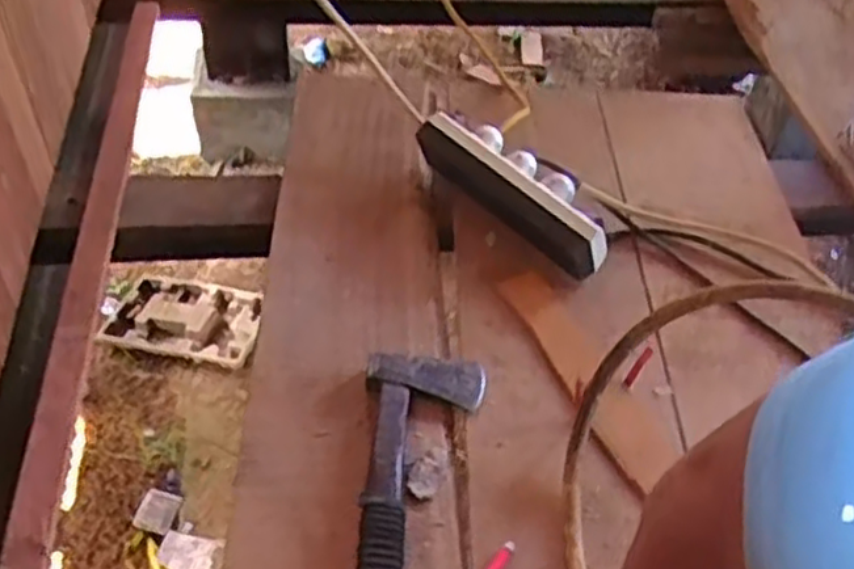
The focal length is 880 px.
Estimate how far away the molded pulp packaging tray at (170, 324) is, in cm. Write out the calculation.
Opposite edges: (108, 317), (255, 347)
True size ~ 31.8 cm
Apparent size = sqrt((255 - 108)**2 + (347 - 317)**2) = 150 px
Depth = focal length * true size / apparent size = 880 * 31.8 / 150 = 186.6 cm
